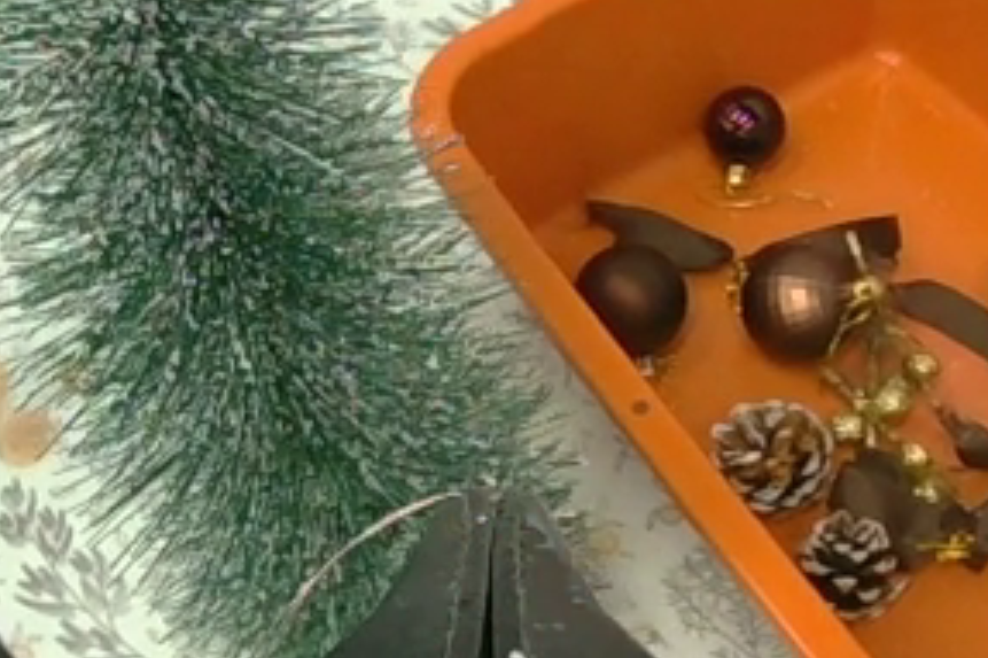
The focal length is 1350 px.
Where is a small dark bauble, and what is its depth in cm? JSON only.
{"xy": [631, 287], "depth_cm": 54.4}
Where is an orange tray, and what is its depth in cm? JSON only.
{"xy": [982, 67], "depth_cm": 60.7}
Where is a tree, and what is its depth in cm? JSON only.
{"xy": [249, 287], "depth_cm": 31.1}
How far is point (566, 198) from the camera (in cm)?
61.3
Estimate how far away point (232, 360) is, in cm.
32.3
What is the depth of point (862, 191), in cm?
60.9
